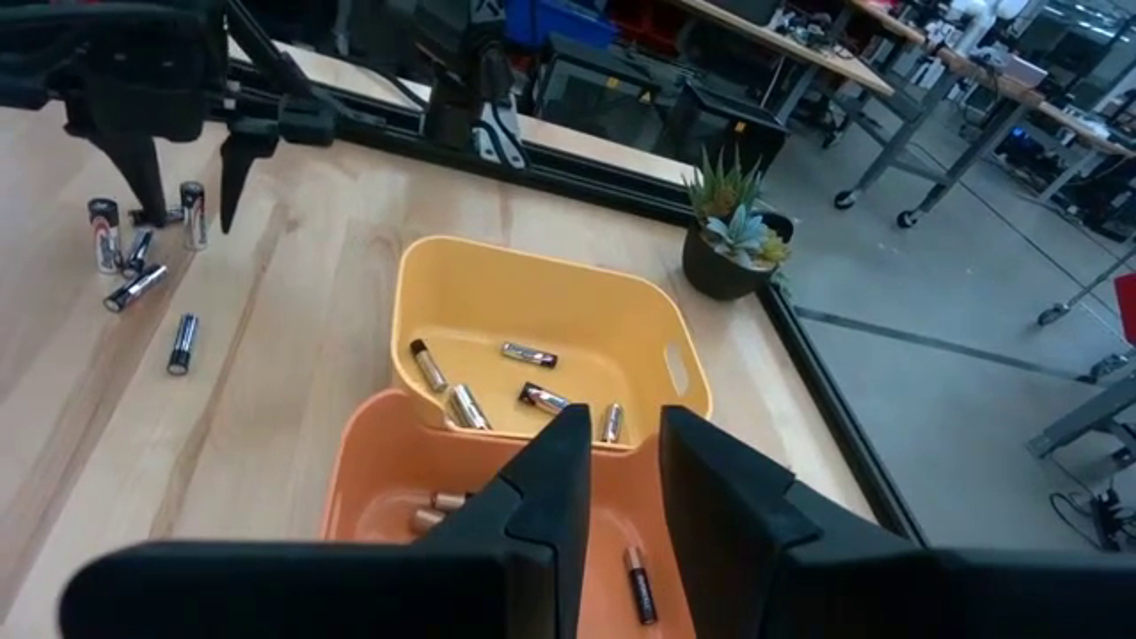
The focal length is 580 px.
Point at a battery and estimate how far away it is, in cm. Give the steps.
Location: (139, 284)
Opposite edges: (109, 308), (164, 266)
Size in the image = sqrt((164 - 109)**2 + (308 - 266)**2) = 69 px
Actual size ~ 4.2 cm
Depth = focal length * actual size / size in the image = 580 * 4.2 / 69 = 35.3 cm
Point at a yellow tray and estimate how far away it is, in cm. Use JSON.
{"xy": [487, 295], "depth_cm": 42.1}
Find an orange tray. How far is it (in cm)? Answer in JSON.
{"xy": [403, 460], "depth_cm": 31.1}
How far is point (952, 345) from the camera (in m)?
2.643
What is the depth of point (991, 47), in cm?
297.9
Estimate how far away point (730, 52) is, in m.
2.988
